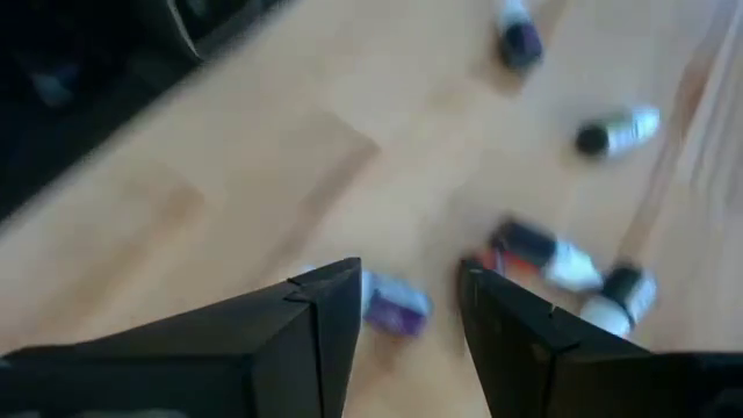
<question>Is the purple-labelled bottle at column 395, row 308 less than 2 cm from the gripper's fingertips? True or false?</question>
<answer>false</answer>
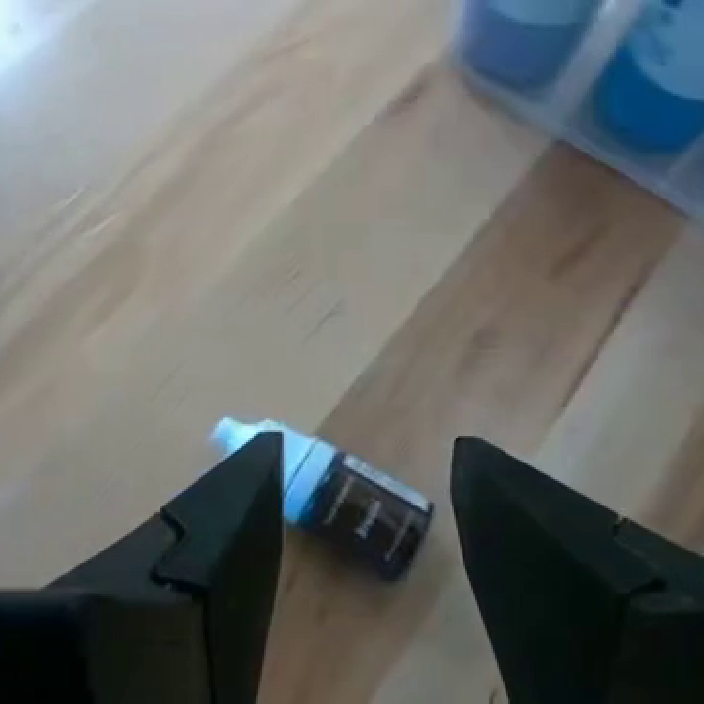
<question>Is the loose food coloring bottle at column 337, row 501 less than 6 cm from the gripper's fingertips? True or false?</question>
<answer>true</answer>
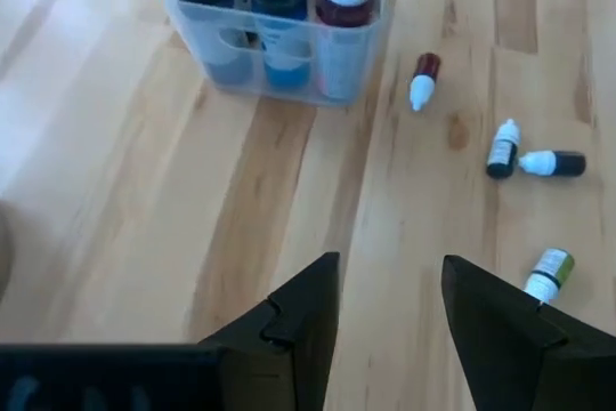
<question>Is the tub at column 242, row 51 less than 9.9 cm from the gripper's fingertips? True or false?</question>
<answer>false</answer>
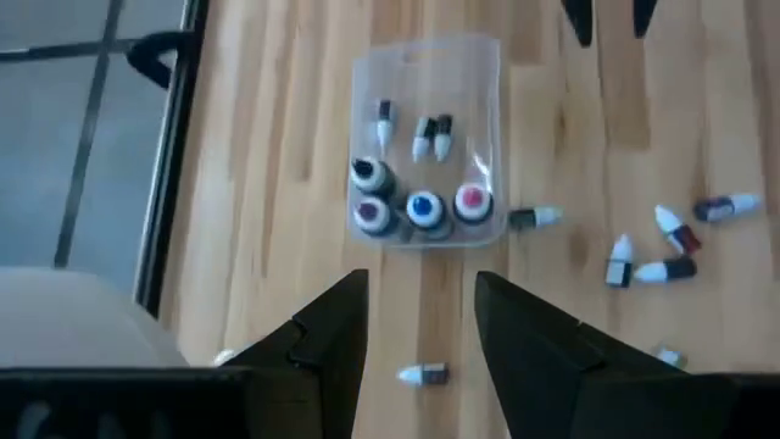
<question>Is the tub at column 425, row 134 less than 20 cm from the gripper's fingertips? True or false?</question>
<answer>false</answer>
